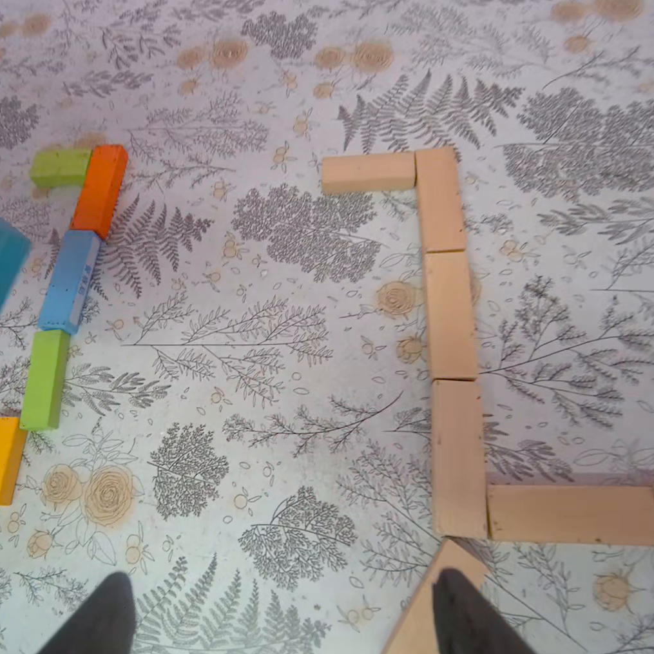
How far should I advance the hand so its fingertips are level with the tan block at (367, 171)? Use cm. About 31.7 cm.
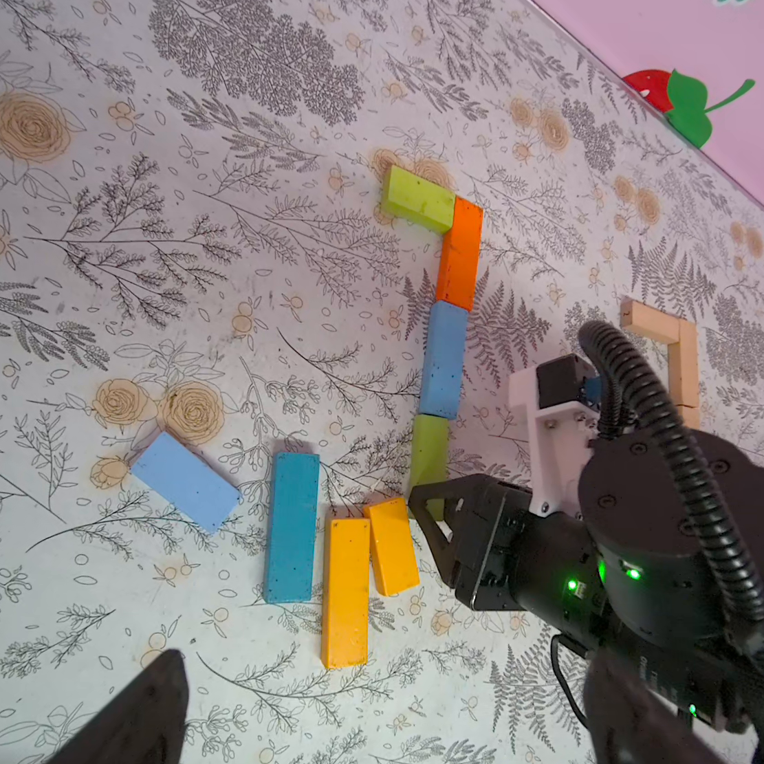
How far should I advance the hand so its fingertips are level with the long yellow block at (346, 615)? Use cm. About 15.3 cm.
